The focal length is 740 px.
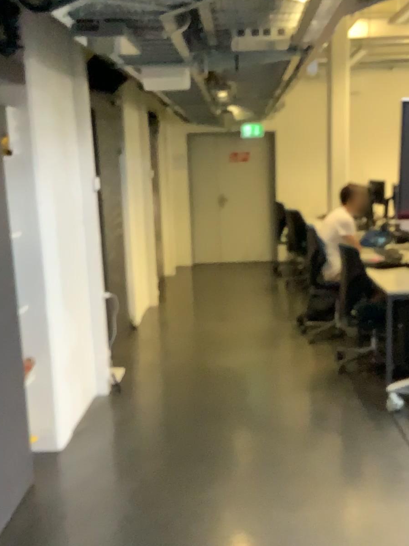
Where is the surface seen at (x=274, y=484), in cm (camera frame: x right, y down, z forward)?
(35, 104, 357)

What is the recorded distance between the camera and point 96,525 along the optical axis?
325 centimetres

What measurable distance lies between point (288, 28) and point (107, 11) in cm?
86

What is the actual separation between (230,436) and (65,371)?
3.46 ft

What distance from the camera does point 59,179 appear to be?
13.9 feet

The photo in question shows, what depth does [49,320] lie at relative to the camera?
408 cm

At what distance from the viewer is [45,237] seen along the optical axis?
399cm

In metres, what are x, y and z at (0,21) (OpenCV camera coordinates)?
(-0.86, -1.06, 3.21)

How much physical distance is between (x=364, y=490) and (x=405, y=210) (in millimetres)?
1558

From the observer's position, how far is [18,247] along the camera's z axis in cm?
377

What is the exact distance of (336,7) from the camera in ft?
9.09

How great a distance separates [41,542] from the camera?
3122 mm

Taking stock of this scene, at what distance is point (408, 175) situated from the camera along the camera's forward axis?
13.1 feet

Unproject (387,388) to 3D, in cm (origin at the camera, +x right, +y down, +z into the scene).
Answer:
(118, 75, 468)

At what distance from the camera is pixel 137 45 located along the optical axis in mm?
3391

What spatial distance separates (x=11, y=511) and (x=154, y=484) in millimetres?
701
